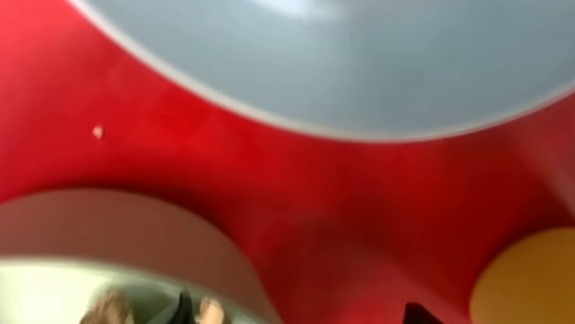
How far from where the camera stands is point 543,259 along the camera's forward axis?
0.443 feet

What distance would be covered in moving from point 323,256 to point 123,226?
6.6 cm

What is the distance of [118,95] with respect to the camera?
107mm

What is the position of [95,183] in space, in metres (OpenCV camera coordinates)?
(-0.053, 0.006, 0.117)

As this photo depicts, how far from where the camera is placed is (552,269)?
0.426ft

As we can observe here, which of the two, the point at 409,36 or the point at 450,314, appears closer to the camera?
the point at 409,36

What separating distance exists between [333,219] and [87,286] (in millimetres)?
81

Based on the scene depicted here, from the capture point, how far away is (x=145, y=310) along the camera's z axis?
5.34 inches

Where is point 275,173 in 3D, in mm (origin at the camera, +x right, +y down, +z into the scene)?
(-3, 3, 123)

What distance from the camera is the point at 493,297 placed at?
13.9 centimetres

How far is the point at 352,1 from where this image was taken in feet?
0.340

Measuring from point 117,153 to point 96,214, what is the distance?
0.059 feet

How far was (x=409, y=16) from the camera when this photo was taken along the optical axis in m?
0.104

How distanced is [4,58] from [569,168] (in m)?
0.170

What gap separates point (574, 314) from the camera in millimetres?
114

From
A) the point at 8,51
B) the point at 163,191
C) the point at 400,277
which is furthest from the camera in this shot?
the point at 400,277

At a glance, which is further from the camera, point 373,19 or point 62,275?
point 62,275

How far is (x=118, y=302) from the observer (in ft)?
0.428

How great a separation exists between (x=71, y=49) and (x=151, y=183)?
4.0cm

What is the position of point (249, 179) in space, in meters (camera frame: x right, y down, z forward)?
(-0.011, 0.005, 0.123)

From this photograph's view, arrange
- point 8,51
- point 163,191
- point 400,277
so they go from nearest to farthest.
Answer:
point 8,51 → point 163,191 → point 400,277

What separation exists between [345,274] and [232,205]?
4.9cm

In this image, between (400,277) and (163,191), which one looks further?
(400,277)
